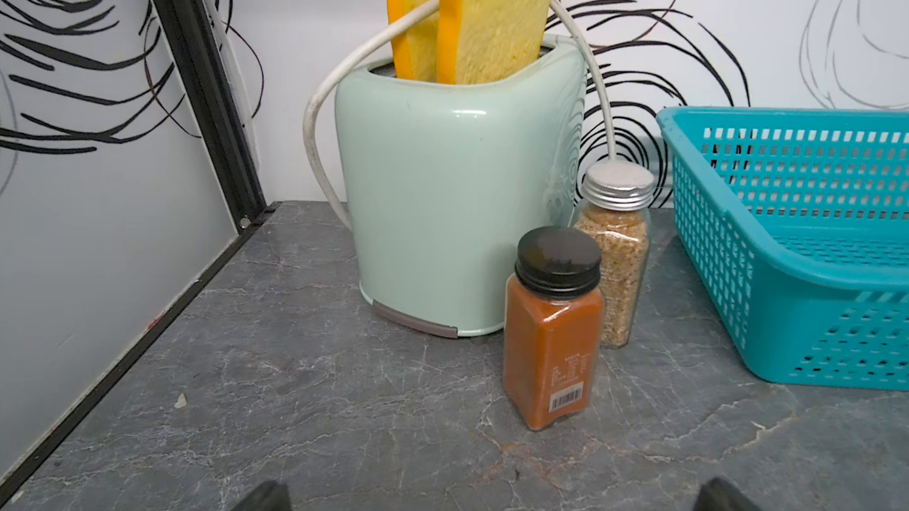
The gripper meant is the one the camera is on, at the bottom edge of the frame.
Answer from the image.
**how far forward must the claw go to be level with the amber jar seen at 555,303
Answer in centimetres.**
About 10.8 cm

**Is the amber jar seen at 555,303 on the gripper's line, within 2 cm? (yes/no)**
No

